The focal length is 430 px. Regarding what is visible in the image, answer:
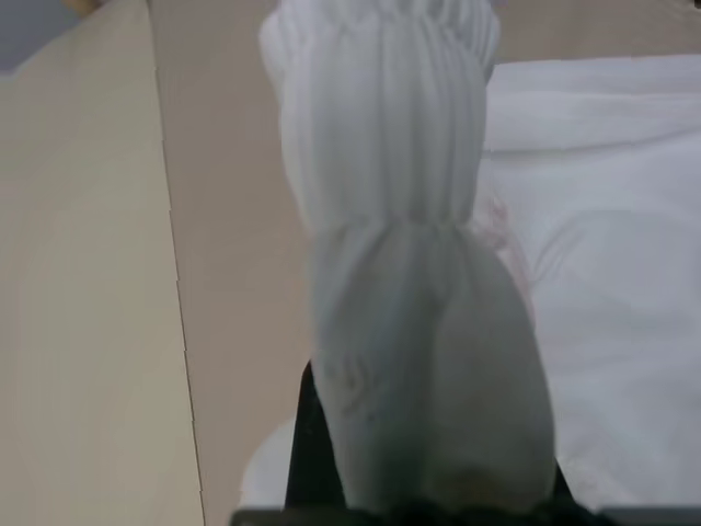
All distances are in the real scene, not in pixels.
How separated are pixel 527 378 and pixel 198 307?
0.276 meters

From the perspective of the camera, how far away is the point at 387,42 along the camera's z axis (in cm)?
9.2

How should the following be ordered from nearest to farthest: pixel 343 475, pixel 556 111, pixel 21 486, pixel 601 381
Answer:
1. pixel 343 475
2. pixel 601 381
3. pixel 556 111
4. pixel 21 486

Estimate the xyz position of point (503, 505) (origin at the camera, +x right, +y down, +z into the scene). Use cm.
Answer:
(2.2, 3.5, 6.1)

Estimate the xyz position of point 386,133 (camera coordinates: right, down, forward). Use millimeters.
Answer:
(7, -26, 87)

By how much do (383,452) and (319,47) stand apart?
0.274 feet

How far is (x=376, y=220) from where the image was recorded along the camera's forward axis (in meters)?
0.084

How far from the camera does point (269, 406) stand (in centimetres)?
26.0

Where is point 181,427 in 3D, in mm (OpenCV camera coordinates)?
(-111, 109, 282)

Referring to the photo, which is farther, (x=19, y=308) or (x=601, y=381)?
(x=19, y=308)

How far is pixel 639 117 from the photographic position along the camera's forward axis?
23.5 cm

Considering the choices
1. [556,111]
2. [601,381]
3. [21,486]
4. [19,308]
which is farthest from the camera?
[19,308]

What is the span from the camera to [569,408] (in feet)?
0.659

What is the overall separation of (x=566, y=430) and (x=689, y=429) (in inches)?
1.90

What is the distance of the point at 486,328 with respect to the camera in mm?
76

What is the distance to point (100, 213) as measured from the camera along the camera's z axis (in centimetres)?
41.1

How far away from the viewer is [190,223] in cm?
35.4

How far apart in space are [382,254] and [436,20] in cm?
5.9

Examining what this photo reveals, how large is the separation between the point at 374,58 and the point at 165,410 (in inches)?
11.07

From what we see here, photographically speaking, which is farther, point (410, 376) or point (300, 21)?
point (300, 21)

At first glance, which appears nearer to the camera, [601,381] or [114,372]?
[601,381]

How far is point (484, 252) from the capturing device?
3.45 inches
